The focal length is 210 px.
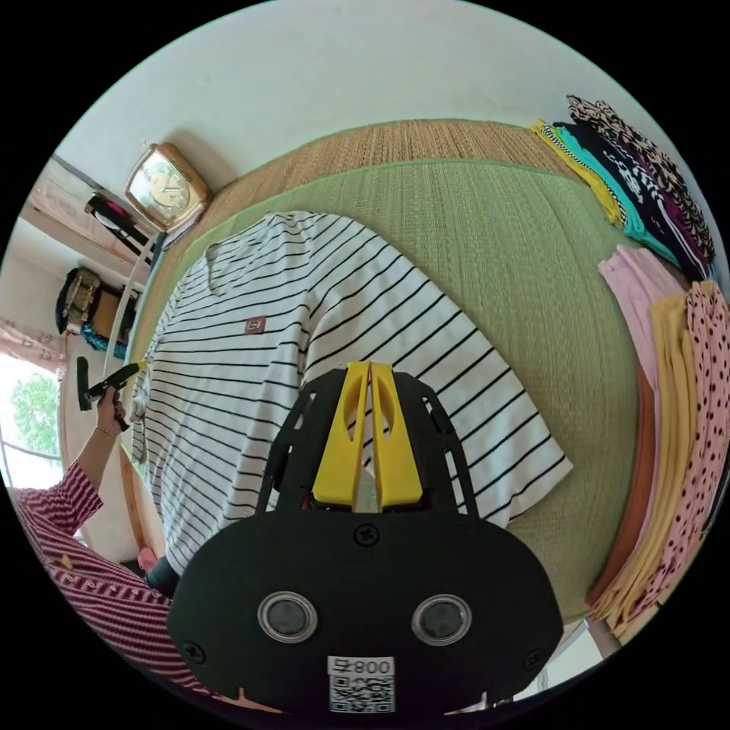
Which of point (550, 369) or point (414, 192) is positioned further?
point (414, 192)

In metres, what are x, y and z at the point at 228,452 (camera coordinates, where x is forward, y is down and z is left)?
(0.221, 0.099, 0.173)

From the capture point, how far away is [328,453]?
0.233 feet

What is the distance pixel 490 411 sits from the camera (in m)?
0.153

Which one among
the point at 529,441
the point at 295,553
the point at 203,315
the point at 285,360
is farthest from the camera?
the point at 203,315

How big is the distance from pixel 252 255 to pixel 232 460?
30.3cm

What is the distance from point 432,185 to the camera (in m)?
0.214

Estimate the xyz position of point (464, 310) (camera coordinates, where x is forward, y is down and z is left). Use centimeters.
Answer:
(18.0, -5.6, -8.8)

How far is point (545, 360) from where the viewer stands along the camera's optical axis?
150 millimetres

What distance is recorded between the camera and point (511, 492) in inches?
5.04

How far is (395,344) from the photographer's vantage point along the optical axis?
0.188 meters

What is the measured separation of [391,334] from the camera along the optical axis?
0.191 meters

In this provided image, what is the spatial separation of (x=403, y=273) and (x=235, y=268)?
0.286m

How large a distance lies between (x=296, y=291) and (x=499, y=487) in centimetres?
28.0

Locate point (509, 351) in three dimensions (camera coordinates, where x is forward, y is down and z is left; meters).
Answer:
(0.162, -0.018, -0.124)

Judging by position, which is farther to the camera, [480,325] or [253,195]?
[253,195]

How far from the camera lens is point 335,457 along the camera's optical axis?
0.070 m

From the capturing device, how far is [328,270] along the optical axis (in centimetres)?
22.4

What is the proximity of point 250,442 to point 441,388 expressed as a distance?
0.204m

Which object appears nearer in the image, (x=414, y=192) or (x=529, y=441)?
(x=529, y=441)

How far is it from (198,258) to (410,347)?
0.540 metres

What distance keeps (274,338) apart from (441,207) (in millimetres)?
256

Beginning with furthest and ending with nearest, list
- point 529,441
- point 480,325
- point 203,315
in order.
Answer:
point 203,315 → point 480,325 → point 529,441
